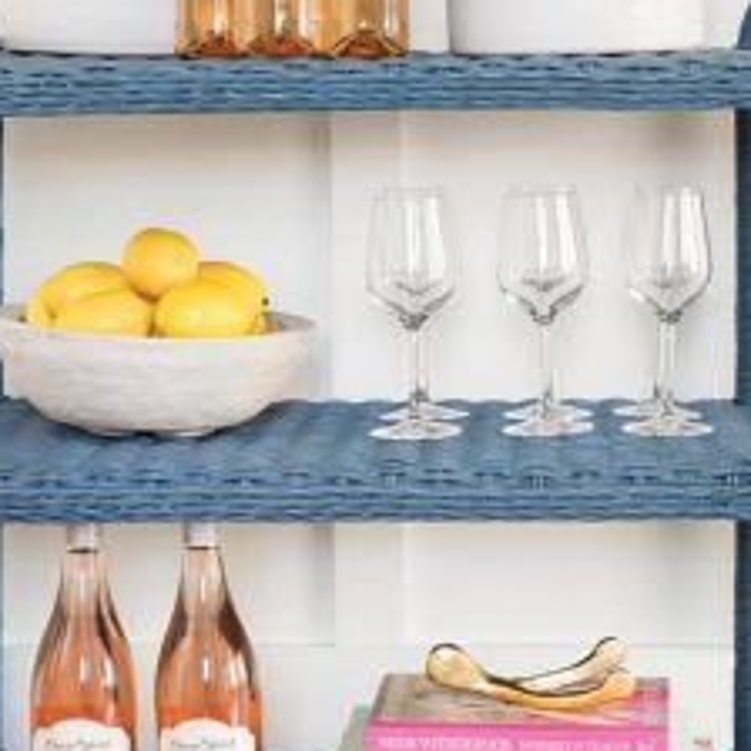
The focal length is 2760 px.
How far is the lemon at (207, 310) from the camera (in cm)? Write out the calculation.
Endpoints: (153, 311), (260, 311)
Real size ≈ 8.9 cm
Size in pixels = 260 − 153 = 107 px
Depth = focal length × real size / size in pixels = 2760 × 8.9 / 107 = 229.6 cm
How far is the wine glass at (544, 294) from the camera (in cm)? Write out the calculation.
Endpoints: (539, 188), (546, 438)
Real size ≈ 21.1 cm
Size in pixels = √((546 − 539)² + (438 − 188)²) = 250 px
Depth = focal length × real size / size in pixels = 2760 × 21.1 / 250 = 232.9 cm
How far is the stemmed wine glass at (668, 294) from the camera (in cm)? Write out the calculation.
Endpoints: (667, 187), (663, 437)
Real size ≈ 21.2 cm
Size in pixels = √((667 − 663)² + (437 − 187)²) = 250 px
Depth = focal length × real size / size in pixels = 2760 × 21.2 / 250 = 234.0 cm
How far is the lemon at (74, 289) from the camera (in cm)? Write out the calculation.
Endpoints: (24, 316), (117, 266)
Real size ≈ 9.0 cm
Size in pixels = √((117 − 24)² + (316 − 266)²) = 106 px
Depth = focal length × real size / size in pixels = 2760 × 9.0 / 106 = 234.3 cm
